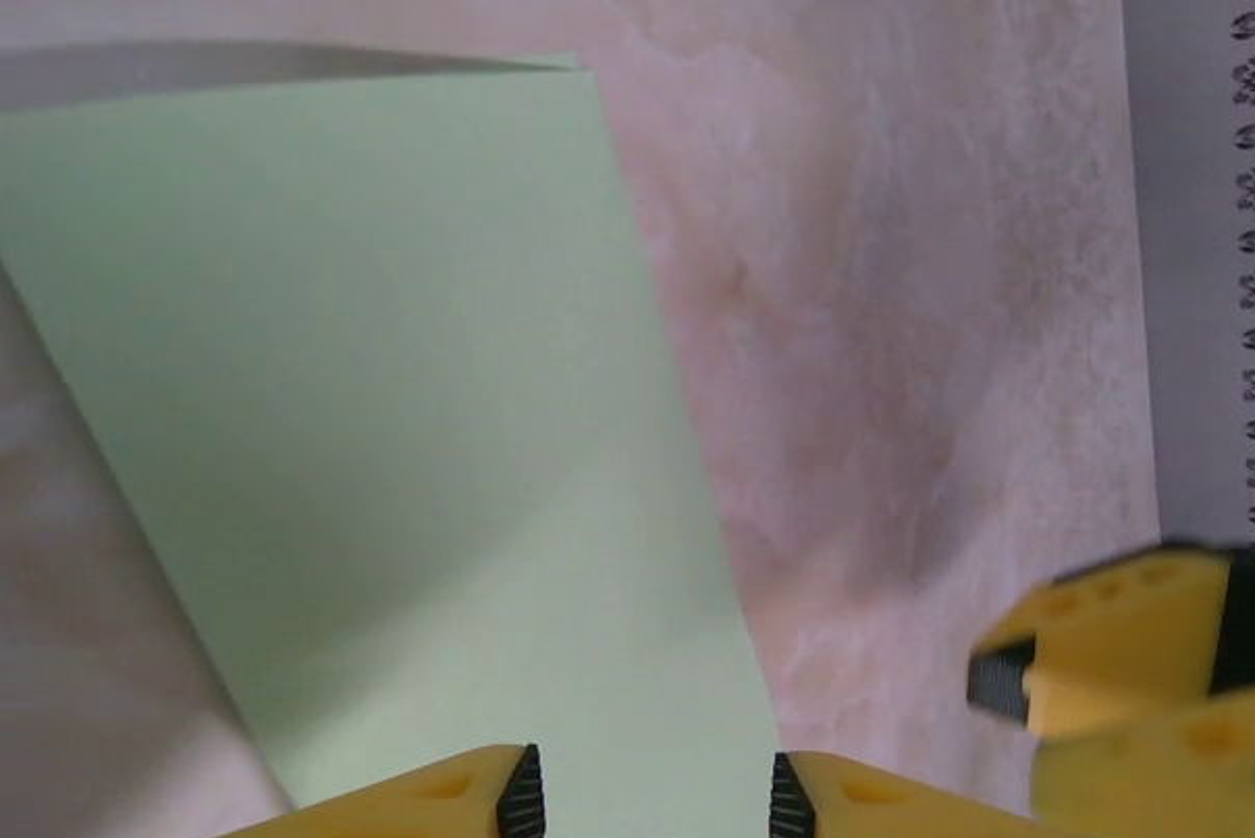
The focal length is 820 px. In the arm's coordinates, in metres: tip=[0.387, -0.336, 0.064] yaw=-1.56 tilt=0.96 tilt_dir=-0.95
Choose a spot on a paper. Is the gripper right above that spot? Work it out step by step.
Paper: pixel (348, 321)
Spot straight below the gripper: (430, 721)
Offset right in the image ≈ -0.015 m
Offset up in the image ≈ 0.058 m
Image right, in the arm's axes = (cos(yaw), sin(yaw)) = (cos(-1.56), sin(-1.56)) = (0.011, -1.000)
Image up, in the arm's axes = (-sin(yaw), cos(yaw)) = (1.000, 0.011)
Move = offset right × image right + offset up × image up = -0.015 × (0.011, -1.000) + 0.058 × (1.000, 0.011) = (0.058, 0.016) m
New position = tip + move = (0.387, -0.336) + (0.058, 0.016) = (0.445, -0.320) m
Distance to move = √(0.058² + 0.016²) = 0.060 m
Lined up (within 0.02 m)? 0.060 ≥ 0.02, so no
